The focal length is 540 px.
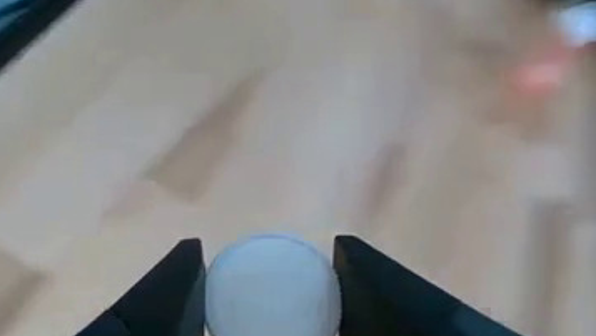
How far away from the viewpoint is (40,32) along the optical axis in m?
0.30

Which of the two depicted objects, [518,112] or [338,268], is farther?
[518,112]

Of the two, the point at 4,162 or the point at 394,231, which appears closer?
the point at 4,162

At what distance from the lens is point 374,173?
1.074 ft

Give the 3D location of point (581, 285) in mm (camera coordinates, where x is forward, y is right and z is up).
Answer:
(333, 160, -67)

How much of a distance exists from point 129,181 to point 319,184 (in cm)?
10.6

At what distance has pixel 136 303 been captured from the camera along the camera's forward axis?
7.4 cm

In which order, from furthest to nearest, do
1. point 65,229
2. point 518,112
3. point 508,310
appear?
point 518,112
point 508,310
point 65,229

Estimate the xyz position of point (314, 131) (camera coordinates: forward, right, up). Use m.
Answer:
(0.330, 0.009, 0.022)

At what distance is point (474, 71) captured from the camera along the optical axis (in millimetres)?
409

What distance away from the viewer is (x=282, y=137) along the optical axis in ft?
1.05

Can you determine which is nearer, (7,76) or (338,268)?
(338,268)

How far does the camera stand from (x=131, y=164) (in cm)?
27.6

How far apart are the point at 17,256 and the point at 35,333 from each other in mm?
37

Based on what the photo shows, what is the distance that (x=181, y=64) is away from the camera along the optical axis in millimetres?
324

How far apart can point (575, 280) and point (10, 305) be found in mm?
303

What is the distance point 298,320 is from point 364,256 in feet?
0.05

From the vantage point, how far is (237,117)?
1.039 ft

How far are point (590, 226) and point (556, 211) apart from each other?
2.2cm

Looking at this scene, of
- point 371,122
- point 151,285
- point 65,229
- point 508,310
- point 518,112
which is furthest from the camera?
point 518,112

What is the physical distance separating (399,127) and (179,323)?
0.30 meters

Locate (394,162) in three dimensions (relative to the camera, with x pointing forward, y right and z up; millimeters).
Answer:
(337, 57, 3)

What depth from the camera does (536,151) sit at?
384mm
